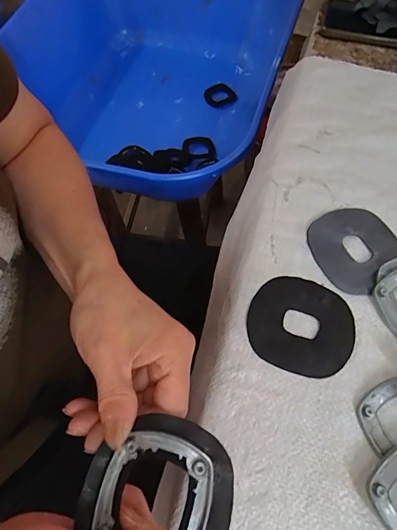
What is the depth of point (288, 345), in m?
0.290
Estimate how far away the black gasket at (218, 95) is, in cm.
76.7
